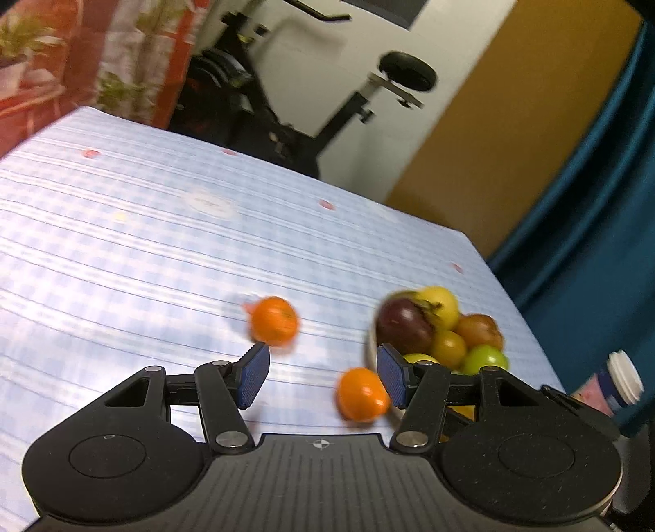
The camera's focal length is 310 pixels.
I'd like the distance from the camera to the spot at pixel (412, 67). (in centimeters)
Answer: From the lens, the spot at pixel (412, 67) is about 67.9 cm away.
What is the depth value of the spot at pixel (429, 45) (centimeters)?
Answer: The depth of the spot at pixel (429, 45) is 88.7 cm.
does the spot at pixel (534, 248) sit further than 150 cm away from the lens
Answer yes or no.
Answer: no
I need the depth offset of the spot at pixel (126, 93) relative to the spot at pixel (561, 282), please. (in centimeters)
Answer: Relative to the camera, the spot at pixel (126, 93) is deeper than the spot at pixel (561, 282) by 13.8 cm.
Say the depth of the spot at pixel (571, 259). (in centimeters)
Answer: In this image, the depth of the spot at pixel (571, 259) is roughly 50.2 cm.
